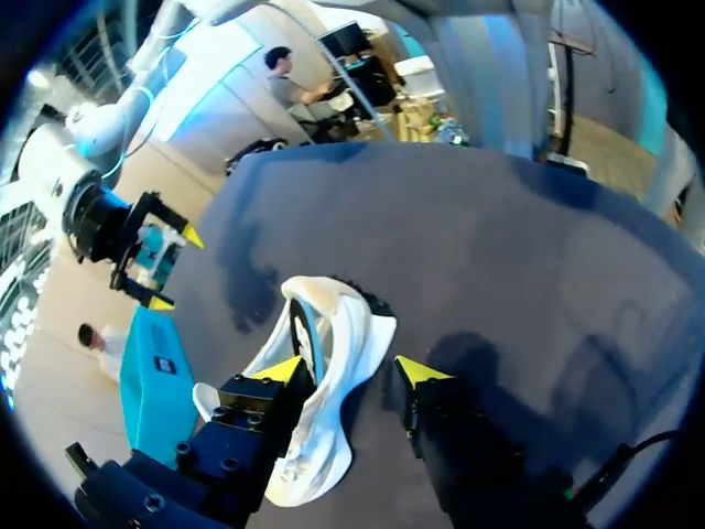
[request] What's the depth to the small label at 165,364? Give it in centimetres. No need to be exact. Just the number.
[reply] 37
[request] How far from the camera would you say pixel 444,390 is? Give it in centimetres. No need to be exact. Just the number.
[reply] 8
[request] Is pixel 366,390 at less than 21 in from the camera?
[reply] yes
